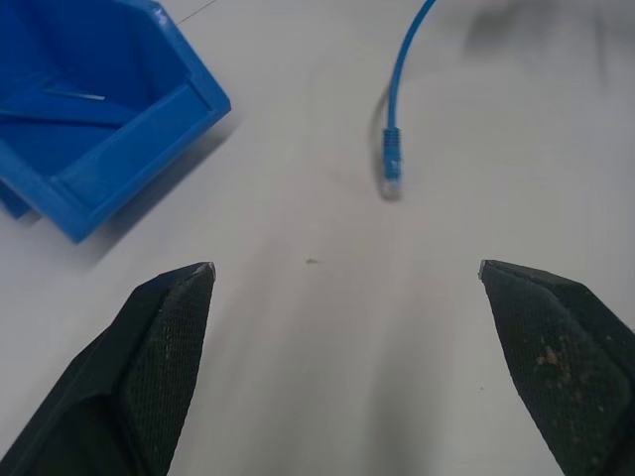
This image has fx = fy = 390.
how far is it the point at (498, 20) to the point at (164, 145)
(Unit: cm)
They're about 34.4 centimetres apart.
the depth at the point at (149, 163)? (Unit: cm)
Around 19.4 centimetres.
Need depth of the point at (399, 143) from the camera. (Unit: cm)
Close to 23.7 centimetres.
Of the point at (53, 106) and the point at (348, 449), which is a longer way from the camera?
That's the point at (53, 106).
The point at (301, 249) is how far from the camera? (Unit: cm)
Close to 20.9 centimetres.
Which of these is closer to the viewer: the point at (498, 20) or the point at (164, 145)?
The point at (164, 145) is in front.
Judging from the image, how far is the point at (301, 249) from the point at (149, 163)? (Unit: cm)
Looks like 8.8 centimetres.
